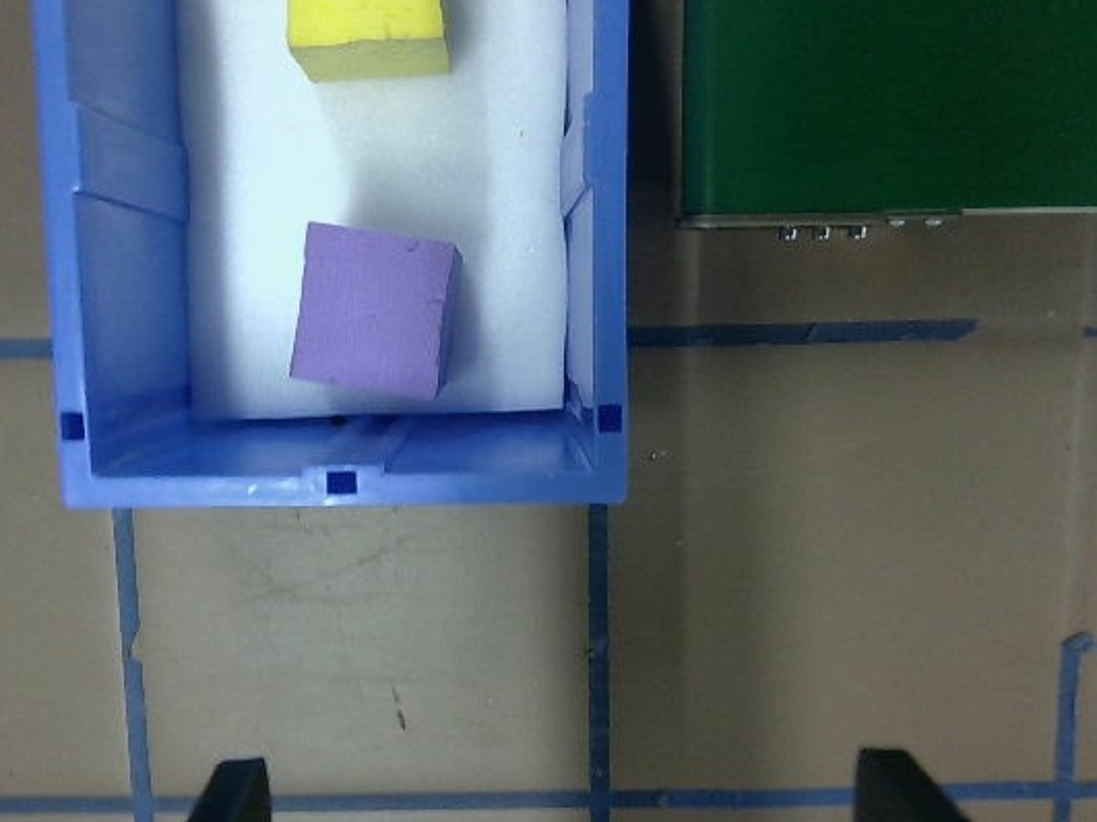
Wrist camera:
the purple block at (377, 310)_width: 2.4 inches
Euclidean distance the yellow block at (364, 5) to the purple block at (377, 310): 4.6 inches
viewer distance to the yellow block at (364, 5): 14.3 inches
